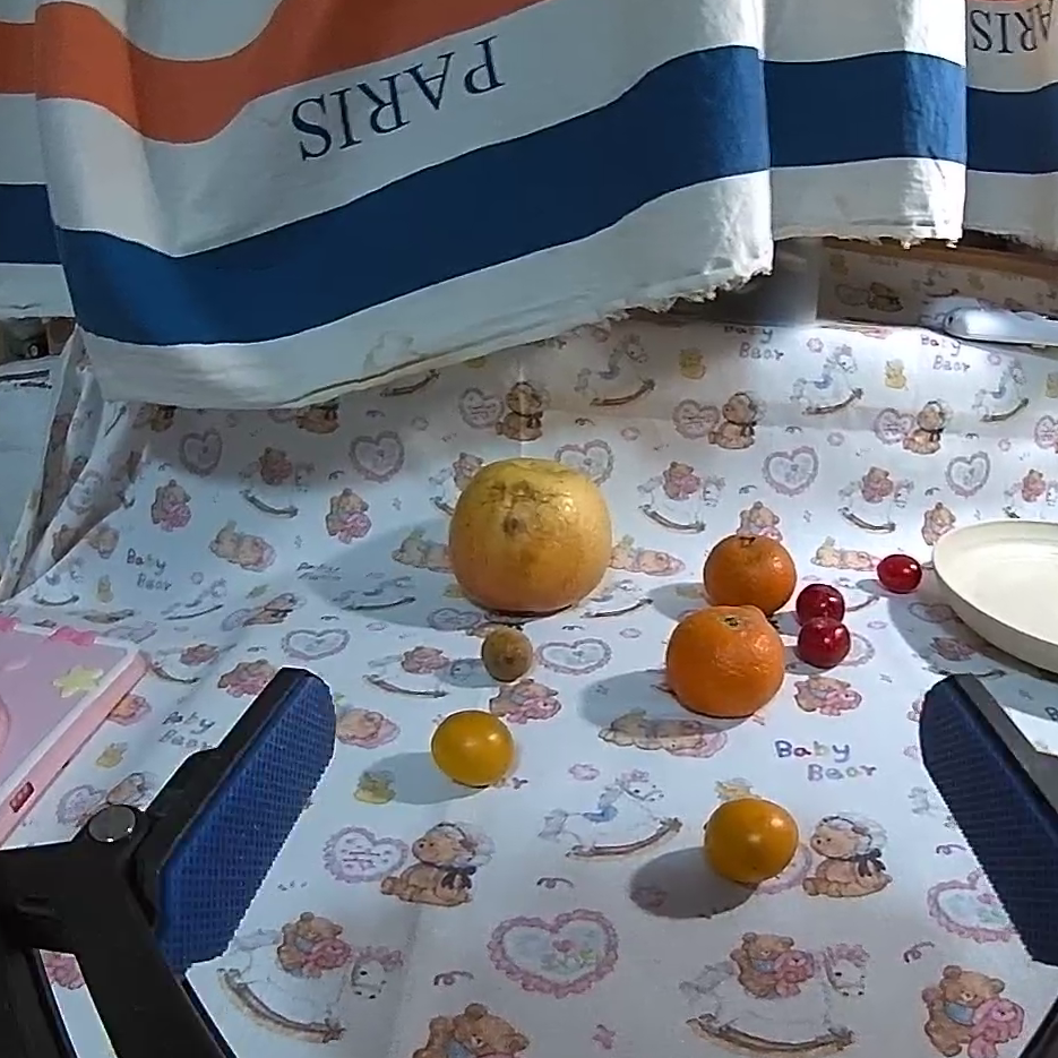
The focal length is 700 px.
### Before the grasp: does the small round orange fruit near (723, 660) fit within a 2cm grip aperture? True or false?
False.

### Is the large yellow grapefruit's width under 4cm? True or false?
False.

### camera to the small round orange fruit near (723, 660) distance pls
26.6cm.

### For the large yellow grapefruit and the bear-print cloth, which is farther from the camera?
The large yellow grapefruit.

